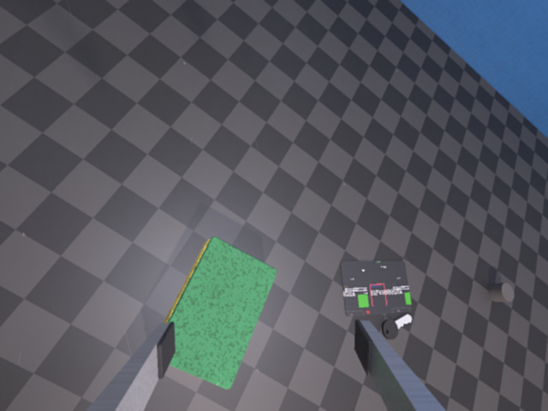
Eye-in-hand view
<question>Estimate the true distance between point (319,220) and the card located at (375,288). [mm] No need to be exact. Leave out the unit.</question>
<answer>92</answer>
<question>Distance of the sponge located at (218,312) from the lens? [mm] No need to be exact. Leave out the unit.</question>
<answer>261</answer>
<question>farther from camera: the key located at (394,326) or the cap located at (501,292)?</question>
<answer>cap</answer>
<question>Nearer to camera: point (68,320), or the card located at (375,288)?</question>
<answer>point (68,320)</answer>
<question>Point (502,247) vs point (180,8): is the first one farther from the camera? Yes or no?</question>
<answer>Yes</answer>
